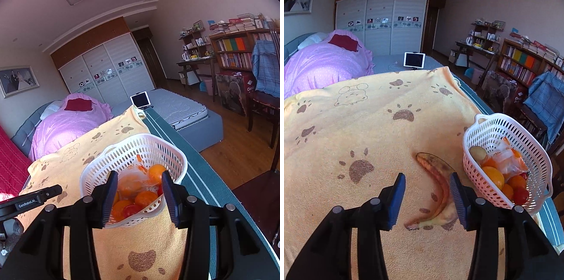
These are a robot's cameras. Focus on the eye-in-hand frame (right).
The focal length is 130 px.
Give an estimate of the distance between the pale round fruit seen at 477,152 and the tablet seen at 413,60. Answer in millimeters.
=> 1370mm.
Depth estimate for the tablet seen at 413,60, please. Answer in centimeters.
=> 123.9cm.
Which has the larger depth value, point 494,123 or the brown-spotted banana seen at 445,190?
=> Point 494,123.
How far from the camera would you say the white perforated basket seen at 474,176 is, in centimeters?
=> 16.6cm.
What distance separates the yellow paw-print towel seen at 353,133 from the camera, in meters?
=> 0.236m.
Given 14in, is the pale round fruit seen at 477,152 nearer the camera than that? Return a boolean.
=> True
